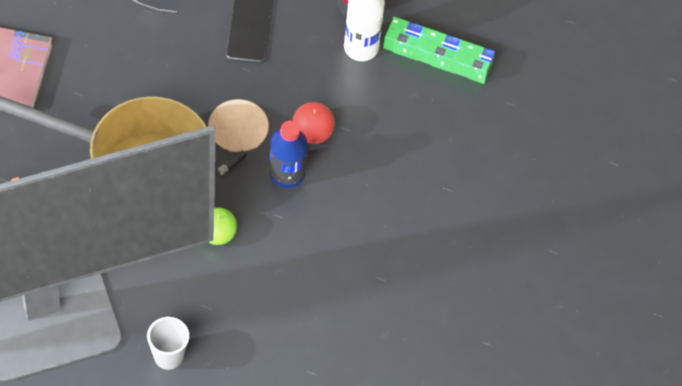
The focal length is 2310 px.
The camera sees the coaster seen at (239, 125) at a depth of 395 centimeters.
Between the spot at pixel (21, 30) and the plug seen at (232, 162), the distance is 46 centimeters.
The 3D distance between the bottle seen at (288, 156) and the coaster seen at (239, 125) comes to 17 centimeters.
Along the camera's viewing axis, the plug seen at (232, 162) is 390 centimeters out.
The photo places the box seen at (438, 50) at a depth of 400 centimeters.
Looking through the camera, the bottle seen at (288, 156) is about 381 centimeters away.
